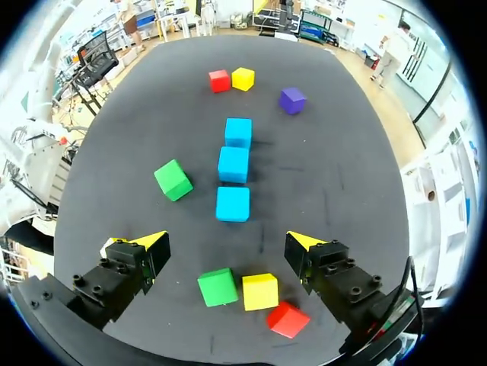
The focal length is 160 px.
The estimated width of the blue cube near [232, 198] is 3.1 cm.
The blue cube near [232, 198] has a depth from the camera of 15.1 cm.
The yellow cube near [261, 295] lies at roughly 11.4 cm from the camera.
